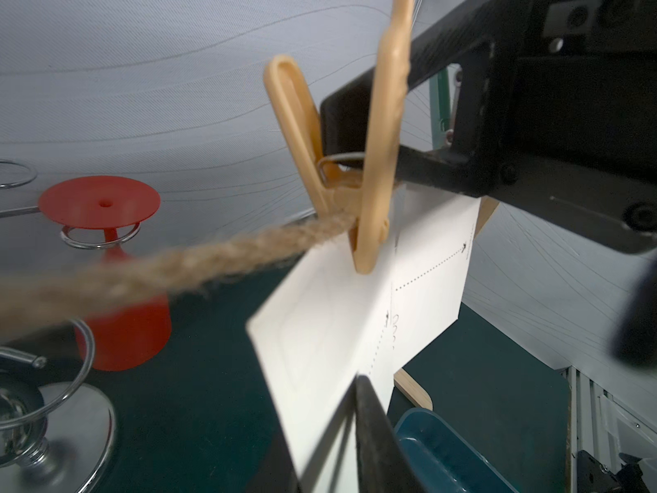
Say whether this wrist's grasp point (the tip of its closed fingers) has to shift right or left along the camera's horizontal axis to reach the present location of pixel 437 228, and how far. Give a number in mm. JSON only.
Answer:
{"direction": "right", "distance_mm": 55}

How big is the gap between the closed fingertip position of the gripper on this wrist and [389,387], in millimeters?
59

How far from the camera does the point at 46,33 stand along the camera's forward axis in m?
0.242

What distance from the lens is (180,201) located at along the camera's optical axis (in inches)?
18.35

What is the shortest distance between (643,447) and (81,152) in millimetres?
1073

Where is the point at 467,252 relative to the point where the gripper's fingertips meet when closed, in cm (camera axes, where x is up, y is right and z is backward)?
(4.5, 8.7, -7.9)

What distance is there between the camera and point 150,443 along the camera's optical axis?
0.358 m

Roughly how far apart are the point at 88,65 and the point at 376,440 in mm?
392

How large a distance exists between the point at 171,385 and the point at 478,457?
17.58 inches

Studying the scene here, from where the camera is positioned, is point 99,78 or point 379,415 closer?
point 379,415

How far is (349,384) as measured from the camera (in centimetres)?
8.7

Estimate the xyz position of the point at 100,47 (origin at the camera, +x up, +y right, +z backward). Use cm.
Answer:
(18.8, -22.9, -27.5)

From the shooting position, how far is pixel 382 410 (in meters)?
0.078

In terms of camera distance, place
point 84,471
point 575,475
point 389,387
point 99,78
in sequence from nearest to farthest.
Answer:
point 389,387 → point 99,78 → point 84,471 → point 575,475

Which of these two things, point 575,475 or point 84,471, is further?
point 575,475

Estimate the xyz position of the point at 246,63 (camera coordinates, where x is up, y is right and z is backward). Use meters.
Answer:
(0.256, -0.122, -0.407)

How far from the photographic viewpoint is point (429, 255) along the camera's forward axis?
0.146m

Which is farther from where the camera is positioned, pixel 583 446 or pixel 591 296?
pixel 591 296

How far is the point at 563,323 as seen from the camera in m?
0.634

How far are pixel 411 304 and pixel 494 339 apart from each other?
629 millimetres

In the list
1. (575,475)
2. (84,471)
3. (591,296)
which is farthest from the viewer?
(591,296)

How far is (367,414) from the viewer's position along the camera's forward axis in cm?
7.6

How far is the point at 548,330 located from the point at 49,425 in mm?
916

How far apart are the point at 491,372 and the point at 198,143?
689mm

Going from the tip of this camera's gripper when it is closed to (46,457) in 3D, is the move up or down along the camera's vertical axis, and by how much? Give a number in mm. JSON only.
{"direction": "down", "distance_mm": 166}

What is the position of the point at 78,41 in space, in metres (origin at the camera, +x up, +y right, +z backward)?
(0.183, -0.237, -0.261)

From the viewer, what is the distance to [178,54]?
1.094 feet
